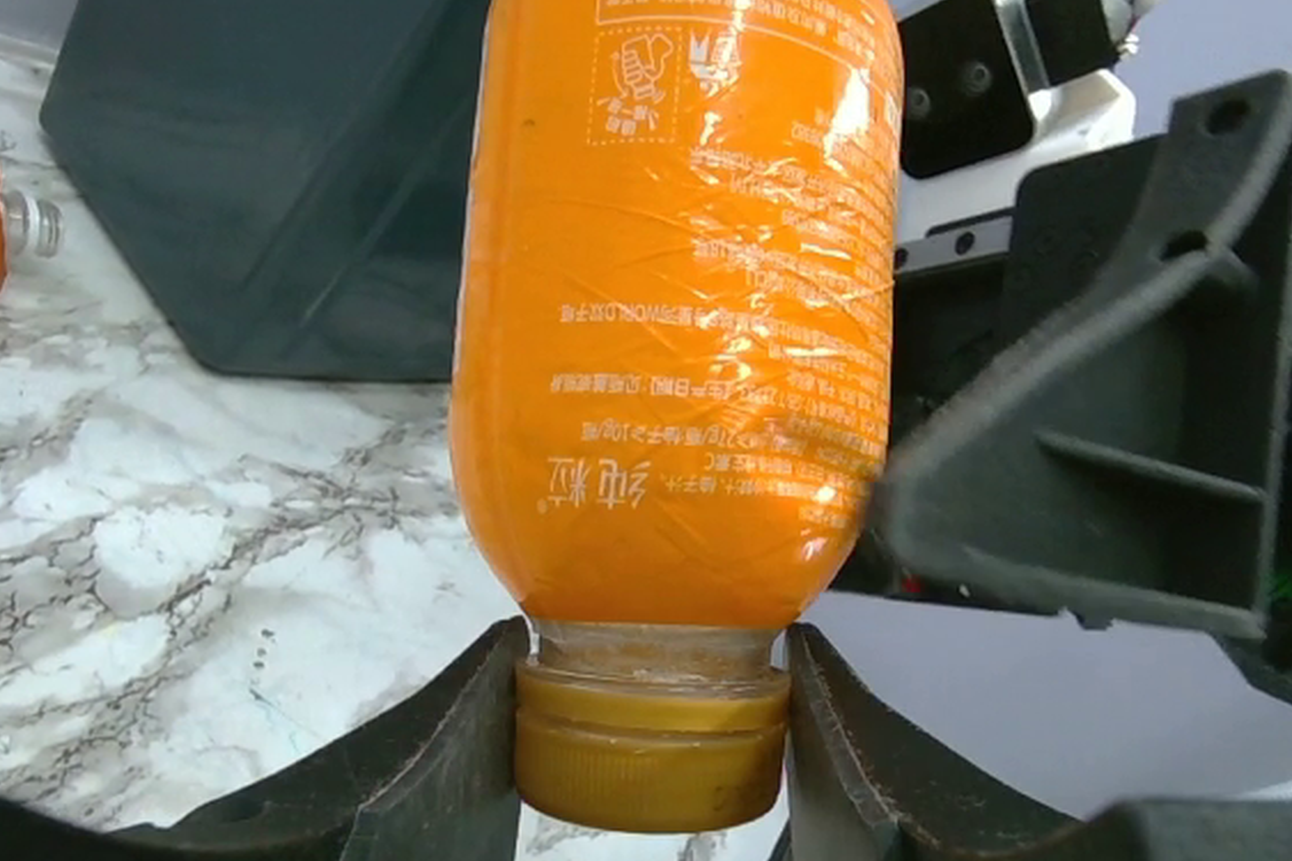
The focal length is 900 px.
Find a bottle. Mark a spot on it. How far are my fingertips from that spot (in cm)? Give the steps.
Where the fingertips would meet: pixel (657, 644), depth ~ 14.9 cm
Bottle: pixel (673, 375), depth ~ 10.7 cm
Ahead = object depth - fingertip depth = 10.7 - 14.9 = -4.2 cm
Right of the fingertips ~ 0.4 cm
Down from the fingertips ~ -3.7 cm
Distance = sqrt(ahead**2 + right**2 + down**2) = sqrt((-4.2)**2 + 0.4**2 + (-3.7)**2) = 5.6 cm
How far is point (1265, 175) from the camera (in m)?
0.154
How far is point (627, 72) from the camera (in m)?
0.110
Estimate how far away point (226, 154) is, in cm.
45.7
